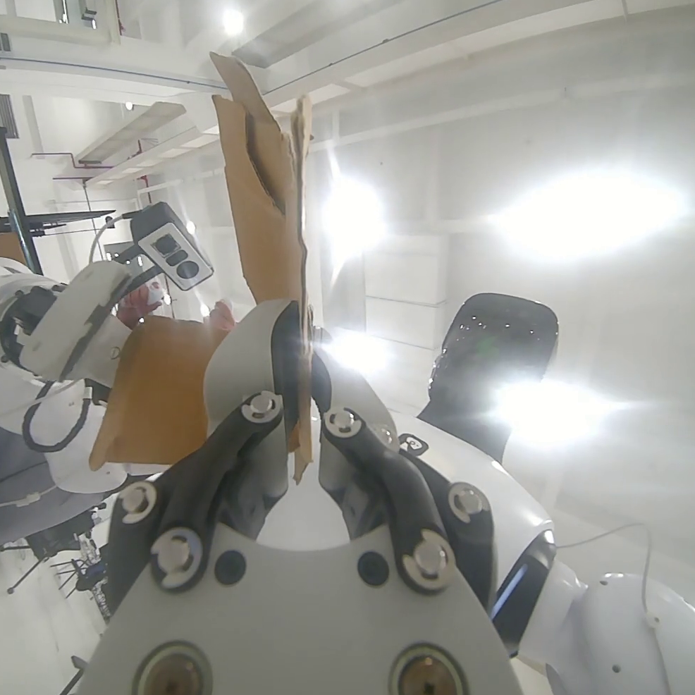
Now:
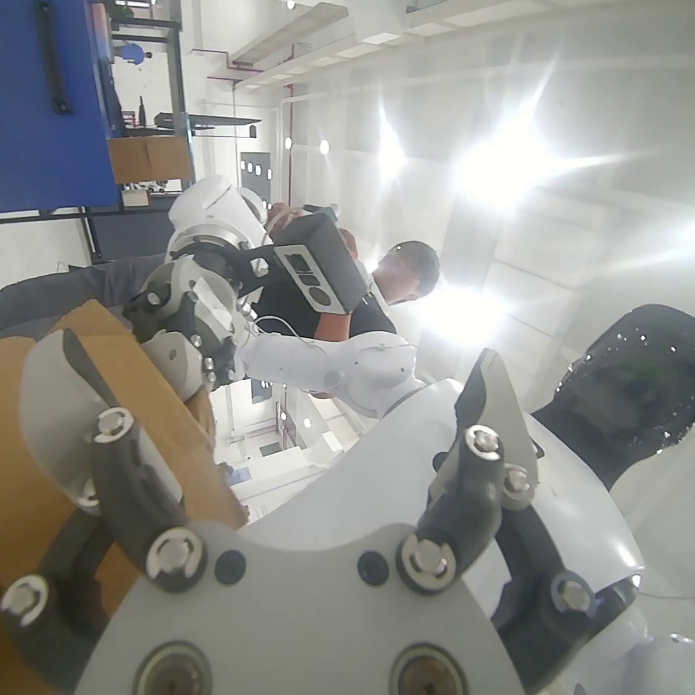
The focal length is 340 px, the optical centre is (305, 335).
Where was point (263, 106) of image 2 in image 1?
[120, 199]
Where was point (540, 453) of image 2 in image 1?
[424, 447]
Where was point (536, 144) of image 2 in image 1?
[371, 197]
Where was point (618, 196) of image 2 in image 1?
[443, 224]
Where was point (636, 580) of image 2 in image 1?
[548, 536]
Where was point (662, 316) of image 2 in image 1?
[488, 301]
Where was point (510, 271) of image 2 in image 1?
[382, 302]
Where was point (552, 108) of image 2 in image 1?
[375, 167]
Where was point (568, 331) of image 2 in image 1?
[443, 341]
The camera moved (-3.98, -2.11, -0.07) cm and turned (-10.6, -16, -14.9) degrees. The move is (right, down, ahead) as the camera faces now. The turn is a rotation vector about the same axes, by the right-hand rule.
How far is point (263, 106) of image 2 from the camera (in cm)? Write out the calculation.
Match in image 1: (120, 199)
Lens distortion: small
Without the rotation = (120, 199) rotated by (10.6, 16, 14.9) degrees = (264, 104)
Parallax in y = 104 - 106 = -2 px, too small to triangulate
Depth by eye ≈ 701.0 cm
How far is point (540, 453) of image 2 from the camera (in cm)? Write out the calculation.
Match in image 1: (424, 447)
Lens distortion: too large to triangulate
Depth by eye ≈ 32.5 cm
